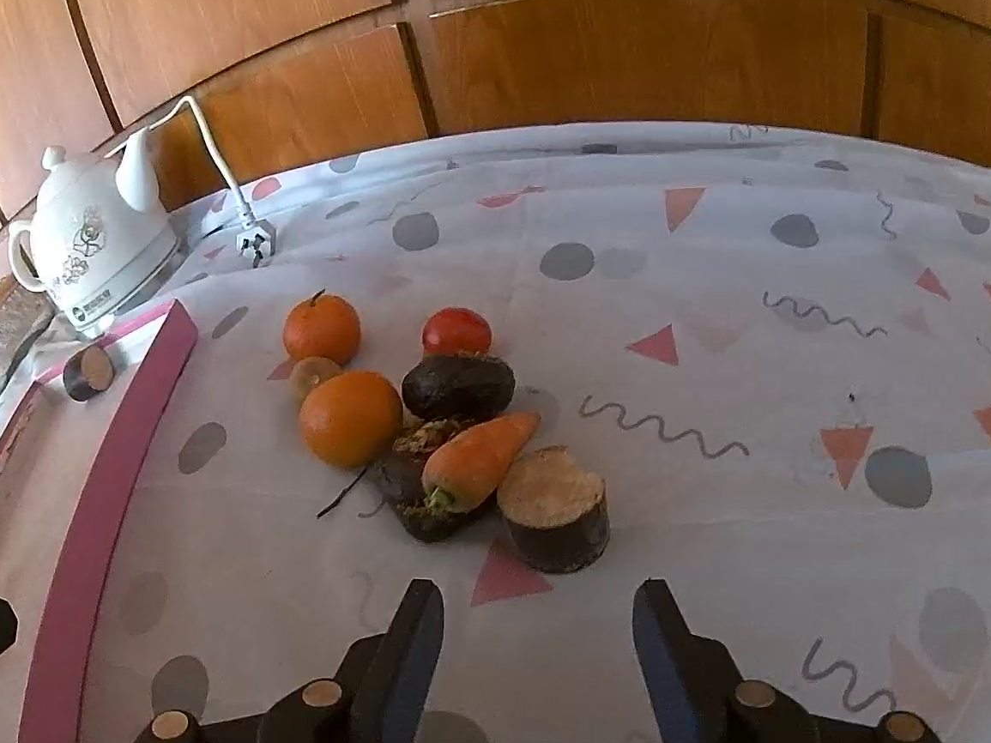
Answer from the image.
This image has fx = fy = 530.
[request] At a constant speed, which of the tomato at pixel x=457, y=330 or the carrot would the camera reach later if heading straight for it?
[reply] the tomato
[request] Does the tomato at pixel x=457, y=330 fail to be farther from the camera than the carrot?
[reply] no
